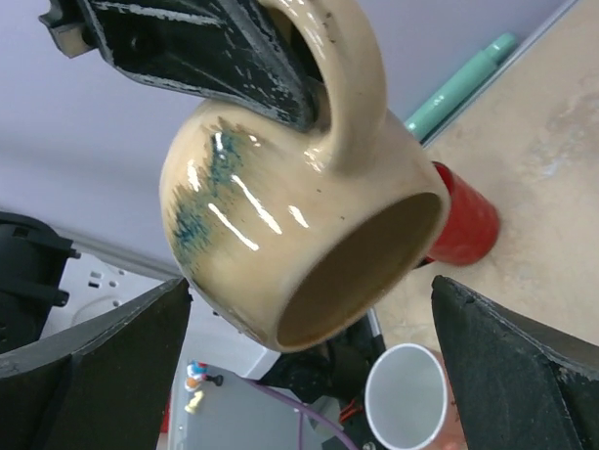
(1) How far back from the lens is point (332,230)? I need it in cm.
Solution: Approx. 11.9 cm
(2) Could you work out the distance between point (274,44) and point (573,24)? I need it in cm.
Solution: Approx. 47.9 cm
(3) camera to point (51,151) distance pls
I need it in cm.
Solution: Approx. 58.6 cm
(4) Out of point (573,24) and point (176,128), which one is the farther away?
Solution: Point (176,128)
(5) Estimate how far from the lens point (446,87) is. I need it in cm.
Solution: Approx. 56.0 cm
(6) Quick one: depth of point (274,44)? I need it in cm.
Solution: Approx. 11.3 cm
